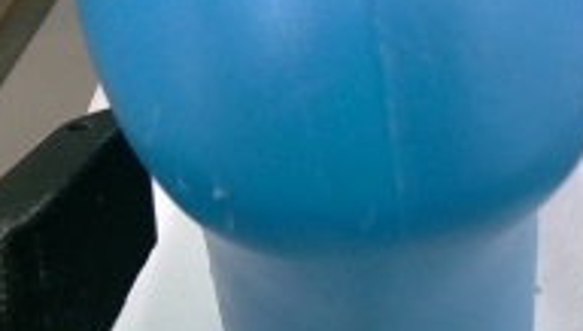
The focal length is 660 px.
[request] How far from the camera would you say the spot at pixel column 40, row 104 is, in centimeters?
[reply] From the lens, the spot at pixel column 40, row 104 is about 144.6 cm away.
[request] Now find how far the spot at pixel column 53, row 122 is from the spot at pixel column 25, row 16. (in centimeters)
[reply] A straight line from the spot at pixel column 25, row 16 to the spot at pixel column 53, row 122 would be 46.5 cm long.
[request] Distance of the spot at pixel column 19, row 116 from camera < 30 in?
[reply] no
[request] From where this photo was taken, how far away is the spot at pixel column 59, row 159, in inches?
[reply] Measured from the camera, the spot at pixel column 59, row 159 is 3.3 in away.
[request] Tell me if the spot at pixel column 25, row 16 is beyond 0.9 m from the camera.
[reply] yes
